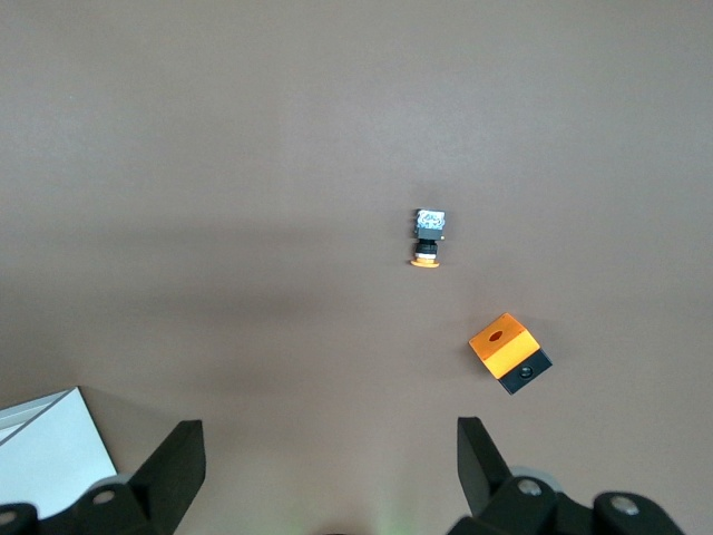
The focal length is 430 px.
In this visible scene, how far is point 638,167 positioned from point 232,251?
22.69 inches

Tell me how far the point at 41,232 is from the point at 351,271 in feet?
1.421

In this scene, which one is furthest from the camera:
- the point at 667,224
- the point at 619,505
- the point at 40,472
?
the point at 667,224

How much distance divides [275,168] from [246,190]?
4.9 cm

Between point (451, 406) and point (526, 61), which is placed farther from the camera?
point (451, 406)

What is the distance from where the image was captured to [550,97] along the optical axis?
1.865 feet

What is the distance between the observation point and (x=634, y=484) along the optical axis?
2.300 feet

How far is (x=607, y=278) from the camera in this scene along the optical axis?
2.046ft

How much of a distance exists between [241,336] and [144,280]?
0.157 m

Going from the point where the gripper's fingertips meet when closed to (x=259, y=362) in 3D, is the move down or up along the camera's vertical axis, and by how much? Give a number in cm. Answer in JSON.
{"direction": "down", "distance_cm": 7.9}

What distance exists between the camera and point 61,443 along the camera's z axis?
1.892ft

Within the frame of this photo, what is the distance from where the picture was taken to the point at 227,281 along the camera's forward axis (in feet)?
2.011

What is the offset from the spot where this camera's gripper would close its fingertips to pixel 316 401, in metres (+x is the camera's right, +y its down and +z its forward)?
(-0.053, 0.142, 0.493)

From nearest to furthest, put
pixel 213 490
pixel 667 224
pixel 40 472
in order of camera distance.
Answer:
pixel 40 472 → pixel 667 224 → pixel 213 490

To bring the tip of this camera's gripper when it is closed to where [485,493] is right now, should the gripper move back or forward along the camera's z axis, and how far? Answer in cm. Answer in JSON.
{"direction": "back", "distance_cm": 4.7}

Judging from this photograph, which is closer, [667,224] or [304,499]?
[667,224]

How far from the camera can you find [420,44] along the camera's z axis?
0.551m

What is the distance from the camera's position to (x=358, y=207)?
59.5cm

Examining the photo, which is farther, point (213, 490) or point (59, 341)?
point (213, 490)

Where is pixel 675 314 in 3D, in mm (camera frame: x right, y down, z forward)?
(473, 68, 638)

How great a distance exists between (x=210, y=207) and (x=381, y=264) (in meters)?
0.250

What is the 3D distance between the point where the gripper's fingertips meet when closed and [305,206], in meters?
0.458

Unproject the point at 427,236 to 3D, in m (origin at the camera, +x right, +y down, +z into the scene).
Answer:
(0.092, -0.044, 0.585)

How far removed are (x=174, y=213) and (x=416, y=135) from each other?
1.136ft

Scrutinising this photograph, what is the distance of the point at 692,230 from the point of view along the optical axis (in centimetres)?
61.1

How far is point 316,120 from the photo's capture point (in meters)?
0.569

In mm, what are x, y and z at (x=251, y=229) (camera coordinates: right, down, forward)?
(-150, -56, 598)
